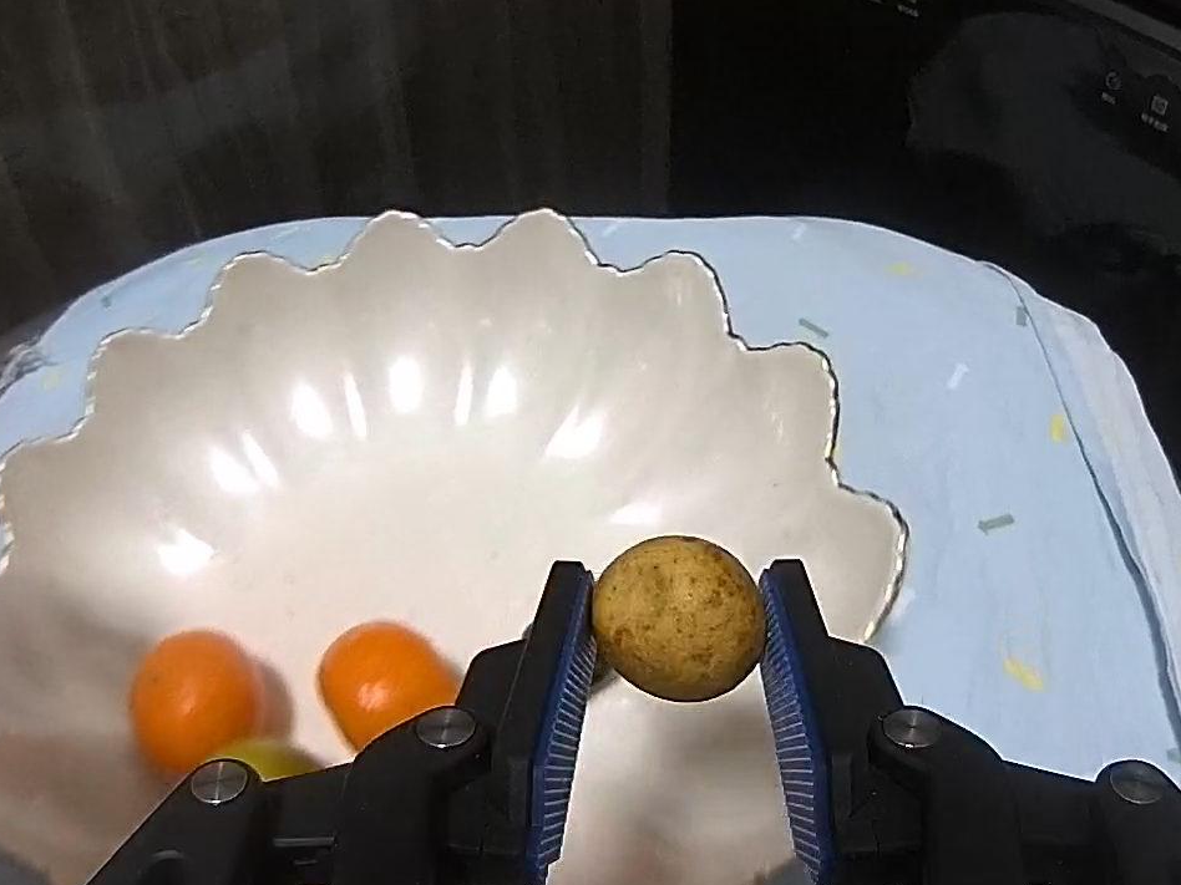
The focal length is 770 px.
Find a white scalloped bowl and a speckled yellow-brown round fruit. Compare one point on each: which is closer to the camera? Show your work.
White scalloped bowl: pixel (390, 431), depth ≈ 28.0 cm
Speckled yellow-brown round fruit: pixel (674, 605), depth ≈ 10.7 cm
Depths: 10.7 < 28.0
Closer: speckled yellow-brown round fruit
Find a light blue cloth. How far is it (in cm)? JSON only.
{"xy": [1054, 616], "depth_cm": 23.0}
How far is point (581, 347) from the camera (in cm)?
27.5
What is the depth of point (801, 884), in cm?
17.4
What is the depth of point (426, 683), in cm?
17.6
